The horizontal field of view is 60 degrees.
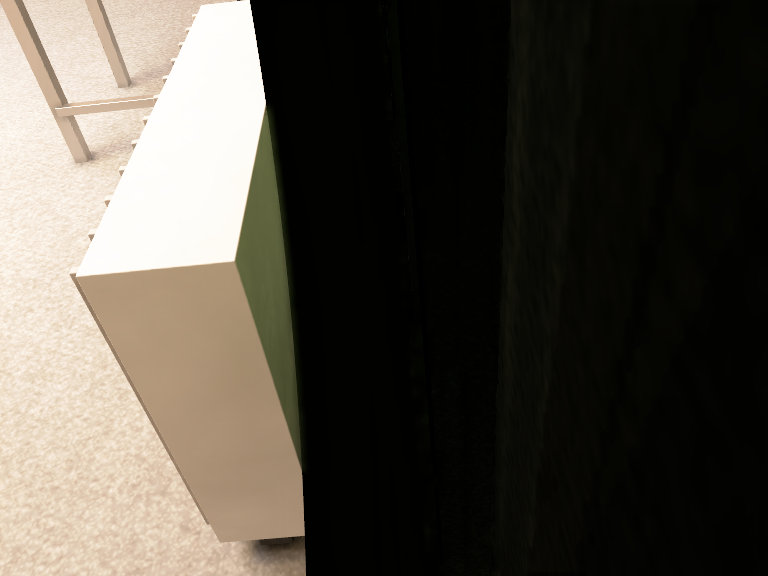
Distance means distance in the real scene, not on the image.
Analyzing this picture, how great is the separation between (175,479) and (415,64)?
1.18 meters

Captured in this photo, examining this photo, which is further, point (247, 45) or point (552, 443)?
point (247, 45)

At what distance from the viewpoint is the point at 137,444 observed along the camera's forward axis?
54.38 inches

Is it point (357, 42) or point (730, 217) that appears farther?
point (730, 217)

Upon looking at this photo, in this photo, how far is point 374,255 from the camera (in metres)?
0.08

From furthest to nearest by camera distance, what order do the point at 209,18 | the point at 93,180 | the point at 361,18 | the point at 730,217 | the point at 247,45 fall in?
the point at 93,180 > the point at 209,18 > the point at 247,45 > the point at 730,217 > the point at 361,18

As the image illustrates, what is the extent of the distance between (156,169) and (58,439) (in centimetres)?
81.1

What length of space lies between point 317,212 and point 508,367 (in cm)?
66.2

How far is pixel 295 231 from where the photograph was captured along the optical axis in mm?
22

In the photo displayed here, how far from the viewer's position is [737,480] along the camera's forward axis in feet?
0.67

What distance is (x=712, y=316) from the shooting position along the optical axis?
0.21 m

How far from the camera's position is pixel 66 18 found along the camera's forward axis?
11.231 ft

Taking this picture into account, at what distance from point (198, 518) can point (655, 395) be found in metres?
1.15

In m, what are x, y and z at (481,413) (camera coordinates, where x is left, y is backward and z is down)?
(-0.076, -0.514, 0.098)

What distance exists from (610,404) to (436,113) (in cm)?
17.2

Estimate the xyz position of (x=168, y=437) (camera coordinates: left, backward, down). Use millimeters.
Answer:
(306, -937, 212)

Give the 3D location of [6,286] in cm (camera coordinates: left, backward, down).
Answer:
(103.7, -181.6, -0.4)

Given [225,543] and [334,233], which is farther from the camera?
[225,543]

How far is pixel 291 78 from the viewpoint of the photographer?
0.03 m

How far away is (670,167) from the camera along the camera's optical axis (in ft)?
0.76

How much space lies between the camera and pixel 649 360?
27.1 centimetres

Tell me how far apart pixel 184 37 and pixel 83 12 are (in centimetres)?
81.3

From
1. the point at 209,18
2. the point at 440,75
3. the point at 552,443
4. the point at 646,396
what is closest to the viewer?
the point at 646,396
